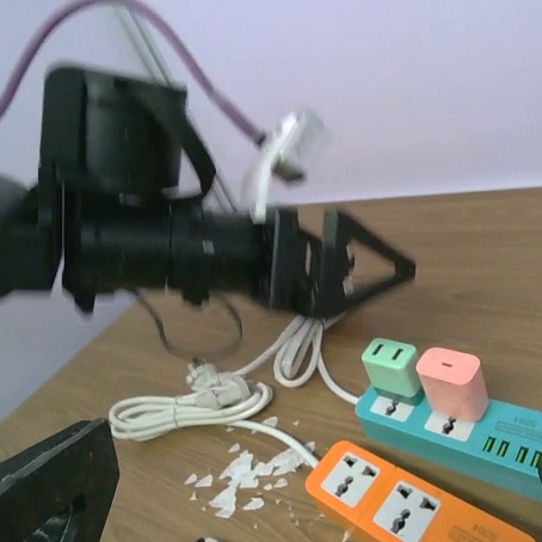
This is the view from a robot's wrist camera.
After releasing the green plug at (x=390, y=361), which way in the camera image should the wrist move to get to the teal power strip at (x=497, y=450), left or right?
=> right
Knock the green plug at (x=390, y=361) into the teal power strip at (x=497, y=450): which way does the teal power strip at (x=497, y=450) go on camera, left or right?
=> right
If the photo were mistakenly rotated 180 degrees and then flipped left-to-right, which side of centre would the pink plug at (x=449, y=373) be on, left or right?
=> right
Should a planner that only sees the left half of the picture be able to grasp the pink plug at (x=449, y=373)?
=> no
